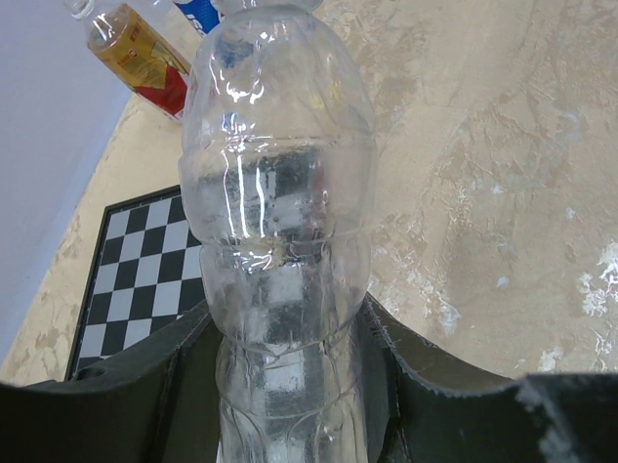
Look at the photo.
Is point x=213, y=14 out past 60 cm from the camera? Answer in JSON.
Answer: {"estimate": false}
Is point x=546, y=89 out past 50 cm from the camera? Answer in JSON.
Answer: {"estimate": false}
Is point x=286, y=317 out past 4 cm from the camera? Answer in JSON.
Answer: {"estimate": true}
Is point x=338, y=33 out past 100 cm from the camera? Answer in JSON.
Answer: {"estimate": false}
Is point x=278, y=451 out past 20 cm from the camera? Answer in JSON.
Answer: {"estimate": false}
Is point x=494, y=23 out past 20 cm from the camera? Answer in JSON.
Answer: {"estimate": true}
